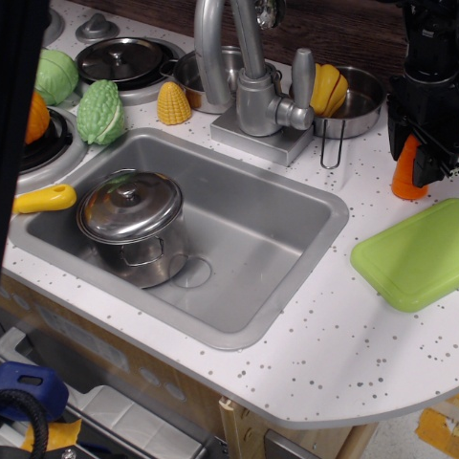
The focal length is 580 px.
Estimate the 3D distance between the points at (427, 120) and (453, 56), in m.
0.053
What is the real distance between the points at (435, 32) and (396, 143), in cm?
12.8
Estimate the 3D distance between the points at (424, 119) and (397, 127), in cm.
4.7
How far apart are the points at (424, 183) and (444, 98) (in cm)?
7.5
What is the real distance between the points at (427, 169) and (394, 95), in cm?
7.9
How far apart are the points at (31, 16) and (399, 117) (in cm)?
37.5
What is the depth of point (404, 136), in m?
0.504
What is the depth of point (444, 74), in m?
0.417
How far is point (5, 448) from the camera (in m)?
0.266
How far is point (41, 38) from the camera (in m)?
0.154
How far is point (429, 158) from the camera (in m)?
0.455
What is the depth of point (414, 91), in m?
0.443
